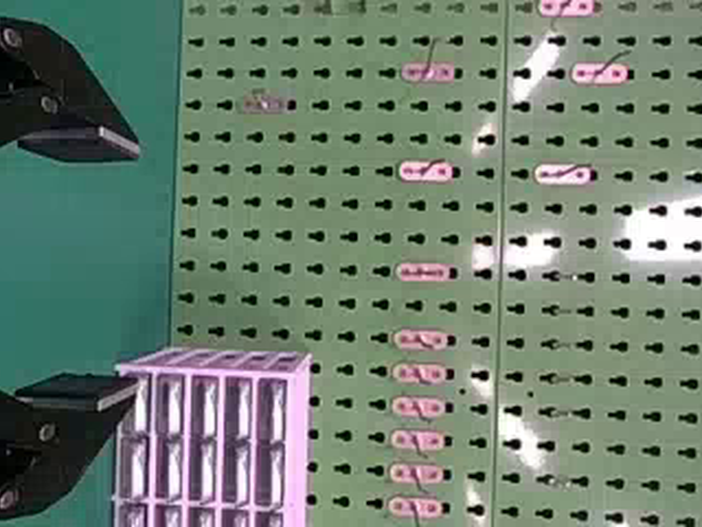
nearer of pixel x=53, y=198 and pixel x=119, y=299: Pixel x=53, y=198
pixel x=273, y=170 z distance from camera: 28.3 in
est. distance pixel x=332, y=356 to pixel x=53, y=198: 16.6 in
range to pixel x=334, y=301: 28.0 in
camera depth of pixel x=332, y=356: 28.0 in
